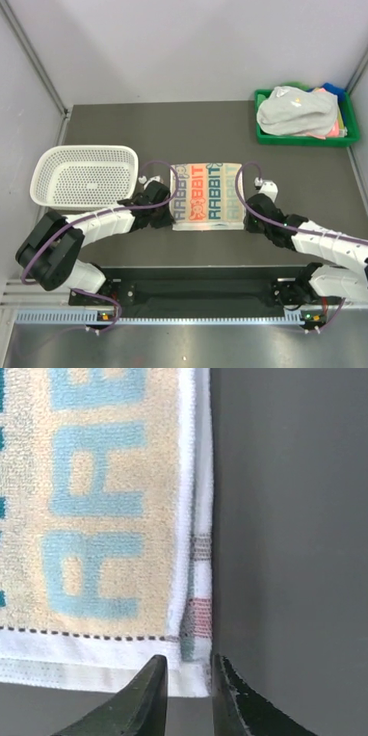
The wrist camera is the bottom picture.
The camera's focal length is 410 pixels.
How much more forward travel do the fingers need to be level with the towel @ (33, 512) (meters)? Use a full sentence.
The towel @ (33, 512) lies ahead of the gripper tips, along the gripper axis, by 0.059 m.
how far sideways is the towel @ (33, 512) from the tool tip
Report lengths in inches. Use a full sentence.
The side-to-side move that centers the gripper on the towel @ (33, 512) is 2.6 in left.
